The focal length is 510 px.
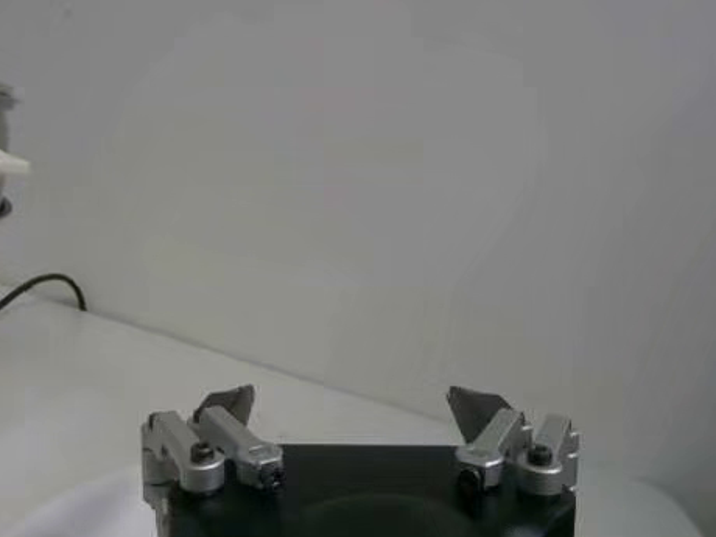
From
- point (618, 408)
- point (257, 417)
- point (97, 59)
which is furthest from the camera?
point (97, 59)

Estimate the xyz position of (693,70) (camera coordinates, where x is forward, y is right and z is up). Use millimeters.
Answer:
(436, 276, 163)

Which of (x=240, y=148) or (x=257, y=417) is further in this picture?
(x=240, y=148)

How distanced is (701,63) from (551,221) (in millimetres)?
169

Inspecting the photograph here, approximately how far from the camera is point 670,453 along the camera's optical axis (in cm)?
48.7

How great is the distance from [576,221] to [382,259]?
181mm

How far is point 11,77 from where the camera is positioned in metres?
0.57

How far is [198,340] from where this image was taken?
0.56 metres

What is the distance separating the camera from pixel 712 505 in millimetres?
486

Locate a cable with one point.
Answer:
[56,276]

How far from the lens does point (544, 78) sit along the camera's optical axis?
0.46 m

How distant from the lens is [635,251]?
46.5 centimetres

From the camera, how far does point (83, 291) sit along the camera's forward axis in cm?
58.4

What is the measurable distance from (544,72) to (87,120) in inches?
18.79

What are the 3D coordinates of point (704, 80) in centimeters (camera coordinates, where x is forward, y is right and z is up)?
(43.6, 28.4, 15.5)

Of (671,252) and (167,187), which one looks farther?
(167,187)

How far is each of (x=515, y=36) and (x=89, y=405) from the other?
479mm

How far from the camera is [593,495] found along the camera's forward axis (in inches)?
17.76
